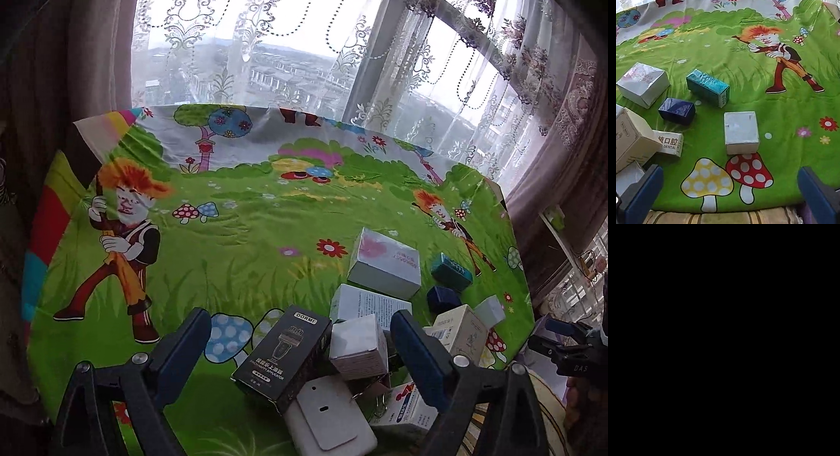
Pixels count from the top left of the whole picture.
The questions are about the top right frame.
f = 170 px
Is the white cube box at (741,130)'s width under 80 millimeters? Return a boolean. True
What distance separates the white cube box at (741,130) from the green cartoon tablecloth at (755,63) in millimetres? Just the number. 178
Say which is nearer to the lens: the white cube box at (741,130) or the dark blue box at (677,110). white cube box
